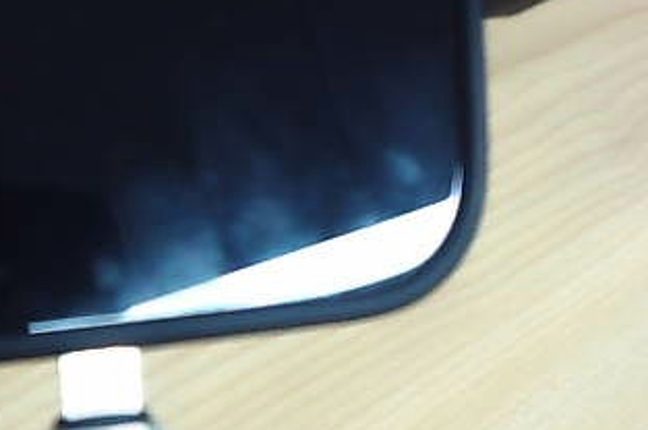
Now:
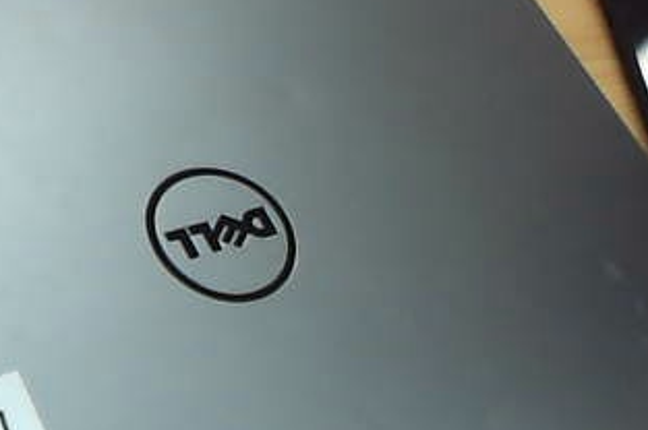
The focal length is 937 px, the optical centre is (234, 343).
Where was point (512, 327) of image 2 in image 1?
out of view
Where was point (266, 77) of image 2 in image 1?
out of view
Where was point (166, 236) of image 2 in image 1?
out of view
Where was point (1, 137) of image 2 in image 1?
out of view
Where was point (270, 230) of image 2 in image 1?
out of view
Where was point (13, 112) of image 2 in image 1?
out of view
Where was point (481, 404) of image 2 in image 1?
out of view
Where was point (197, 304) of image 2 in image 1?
out of view
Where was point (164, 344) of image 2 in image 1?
out of view
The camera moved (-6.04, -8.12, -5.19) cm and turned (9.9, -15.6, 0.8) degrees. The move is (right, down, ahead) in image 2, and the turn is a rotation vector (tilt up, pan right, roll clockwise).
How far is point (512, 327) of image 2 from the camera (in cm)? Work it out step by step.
Match in image 1: out of view, so can't triangulate
Estimated depth ≈ 25.8 cm
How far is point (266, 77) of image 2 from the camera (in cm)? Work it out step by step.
Match in image 1: out of view, so can't triangulate
Estimated depth ≈ 27.0 cm
